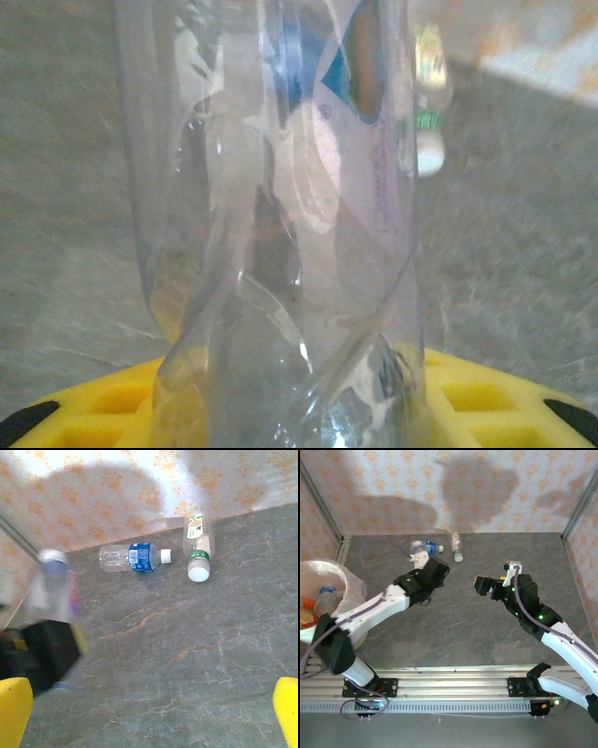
How far is the surface at 108,314 from me, looking through this camera?
A. 12cm B. 26cm C. 57cm
Answer: B
What is the distance between the camera and the surface at 467,193?
A. 38cm B. 21cm C. 68cm D. 12cm
Answer: A
What depth does the camera see the surface at 424,219 at?
A. 35cm B. 21cm
Answer: A
